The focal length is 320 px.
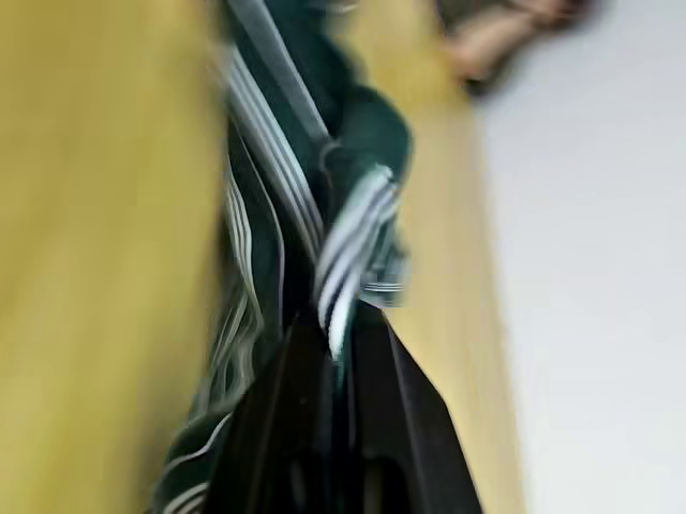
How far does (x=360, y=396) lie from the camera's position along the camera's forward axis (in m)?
0.060

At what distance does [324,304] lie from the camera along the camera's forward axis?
7.3 centimetres

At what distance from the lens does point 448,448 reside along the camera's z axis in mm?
57

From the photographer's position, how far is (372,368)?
63 mm

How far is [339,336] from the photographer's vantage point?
68mm

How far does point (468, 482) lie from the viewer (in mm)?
53
